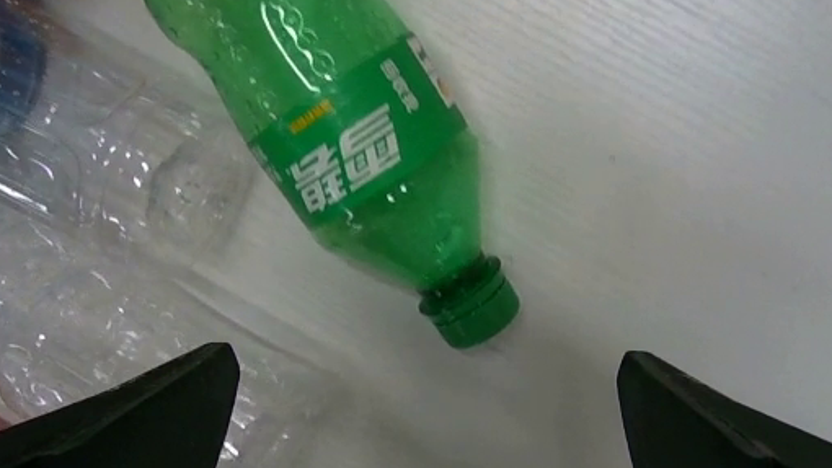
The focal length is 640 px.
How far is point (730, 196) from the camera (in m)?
0.218
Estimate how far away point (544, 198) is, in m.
0.228
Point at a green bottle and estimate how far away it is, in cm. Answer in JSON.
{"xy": [338, 139], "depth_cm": 17.5}
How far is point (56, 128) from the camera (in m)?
0.252
